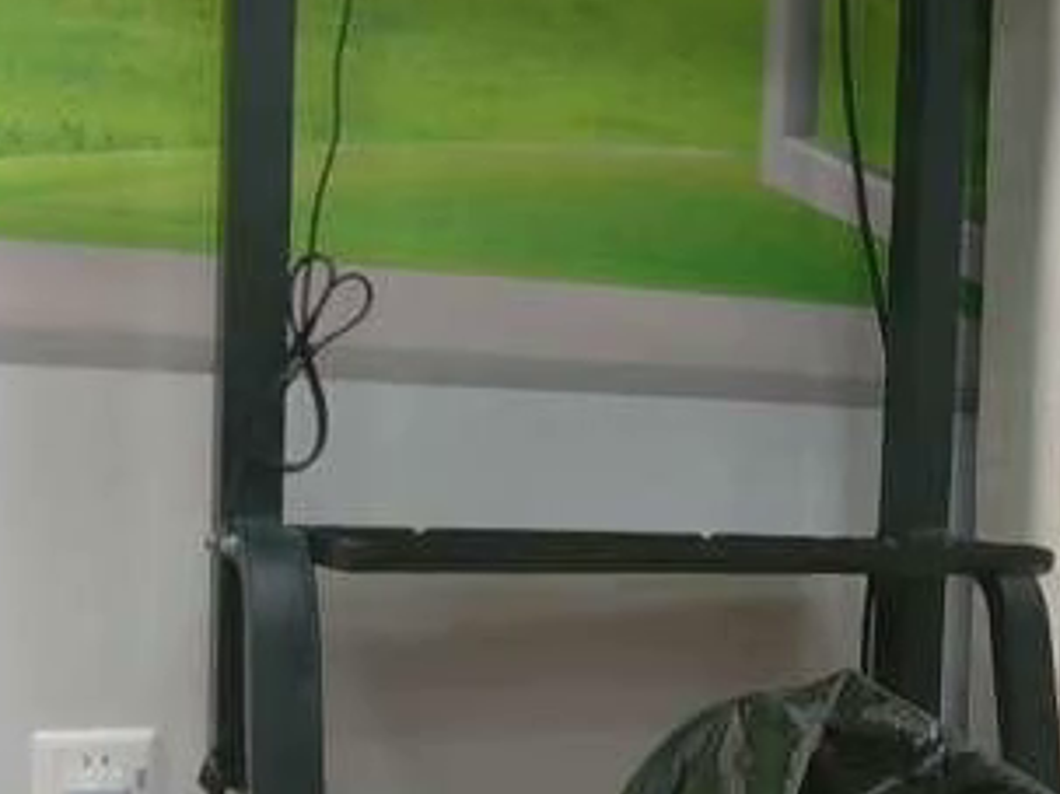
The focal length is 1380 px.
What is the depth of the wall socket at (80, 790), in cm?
94.2
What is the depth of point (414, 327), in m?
1.053
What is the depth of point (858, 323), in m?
1.186
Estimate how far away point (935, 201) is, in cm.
106.7
